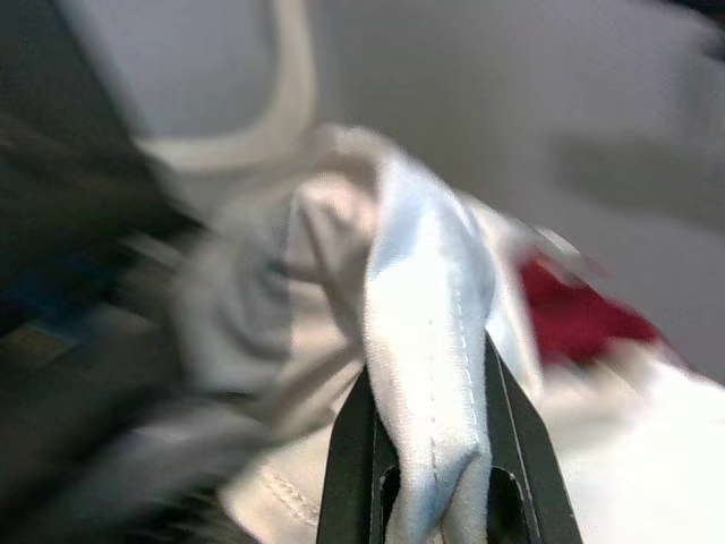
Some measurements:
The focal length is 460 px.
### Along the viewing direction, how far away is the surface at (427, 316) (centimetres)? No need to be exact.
8

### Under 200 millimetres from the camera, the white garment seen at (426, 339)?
Yes

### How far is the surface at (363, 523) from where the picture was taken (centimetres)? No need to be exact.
6

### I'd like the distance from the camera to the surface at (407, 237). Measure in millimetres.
85

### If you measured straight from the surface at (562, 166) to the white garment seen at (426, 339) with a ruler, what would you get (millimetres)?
471

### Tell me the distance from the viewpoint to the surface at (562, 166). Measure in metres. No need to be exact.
0.48

